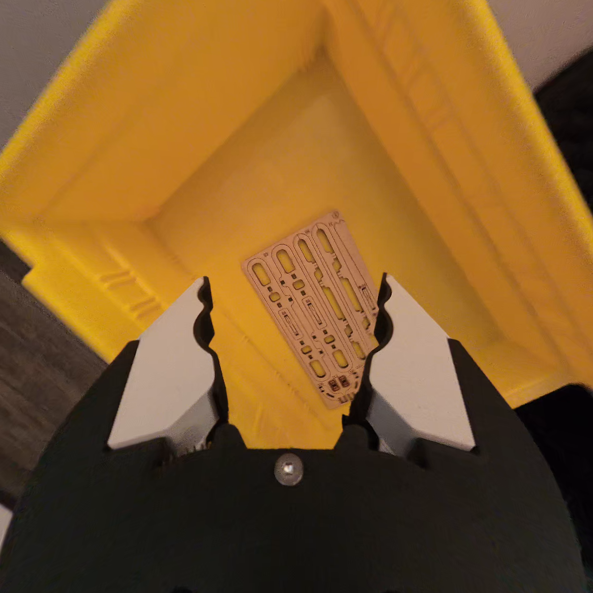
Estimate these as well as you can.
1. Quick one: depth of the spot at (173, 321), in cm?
The depth is 9.6 cm.
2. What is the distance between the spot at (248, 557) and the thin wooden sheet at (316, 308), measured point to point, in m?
Best guess: 0.177 m.
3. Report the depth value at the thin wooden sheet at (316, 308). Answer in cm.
That's 21.3 cm.
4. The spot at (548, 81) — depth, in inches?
That's 6.5 in.
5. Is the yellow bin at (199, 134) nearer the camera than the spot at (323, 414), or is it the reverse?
Pretty sure it's the yellow bin at (199, 134).
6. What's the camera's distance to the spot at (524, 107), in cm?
That's 8.5 cm.
